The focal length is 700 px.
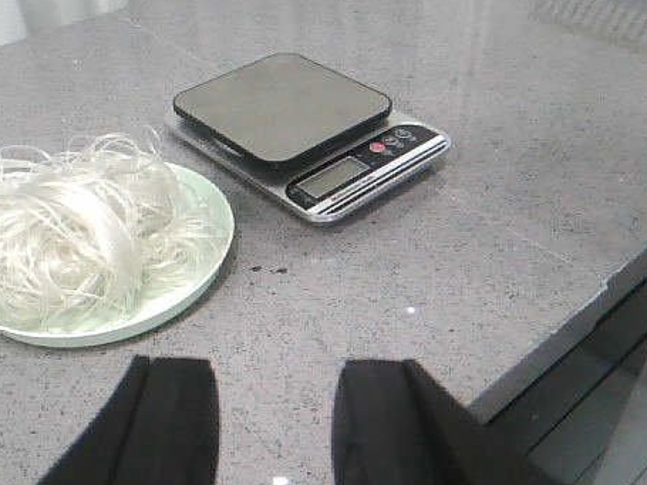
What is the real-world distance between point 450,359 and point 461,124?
26.4 cm

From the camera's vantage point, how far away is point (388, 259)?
46.6 centimetres

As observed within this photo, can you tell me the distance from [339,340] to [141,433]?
1.067 ft

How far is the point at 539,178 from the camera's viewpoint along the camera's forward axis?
537 millimetres

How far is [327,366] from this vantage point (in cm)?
39.7

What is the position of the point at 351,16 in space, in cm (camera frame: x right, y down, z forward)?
(3.1, -25.3, 78.8)

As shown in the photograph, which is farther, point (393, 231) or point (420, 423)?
point (393, 231)

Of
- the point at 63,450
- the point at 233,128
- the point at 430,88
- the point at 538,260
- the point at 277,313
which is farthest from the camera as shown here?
the point at 430,88

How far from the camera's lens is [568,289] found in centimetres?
44.4

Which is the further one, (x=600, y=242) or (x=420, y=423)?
(x=600, y=242)

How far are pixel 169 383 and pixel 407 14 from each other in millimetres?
748

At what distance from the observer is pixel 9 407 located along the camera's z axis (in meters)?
0.375

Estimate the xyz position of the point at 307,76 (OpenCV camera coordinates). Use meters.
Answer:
(-0.014, -0.142, 0.596)

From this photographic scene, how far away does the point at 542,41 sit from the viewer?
72.3 centimetres

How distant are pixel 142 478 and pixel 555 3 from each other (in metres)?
0.827

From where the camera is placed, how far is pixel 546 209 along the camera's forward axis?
19.96 inches

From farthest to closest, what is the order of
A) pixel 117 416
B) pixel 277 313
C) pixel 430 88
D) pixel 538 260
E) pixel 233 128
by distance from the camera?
pixel 430 88 → pixel 233 128 → pixel 538 260 → pixel 277 313 → pixel 117 416

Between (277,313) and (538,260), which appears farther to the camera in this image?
(538,260)

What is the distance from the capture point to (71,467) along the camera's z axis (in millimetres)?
81

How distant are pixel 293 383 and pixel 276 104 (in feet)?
0.836

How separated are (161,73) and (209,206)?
25.9cm

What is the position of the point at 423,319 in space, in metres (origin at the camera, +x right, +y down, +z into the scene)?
(0.060, 0.046, 0.424)

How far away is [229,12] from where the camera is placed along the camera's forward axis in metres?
0.808
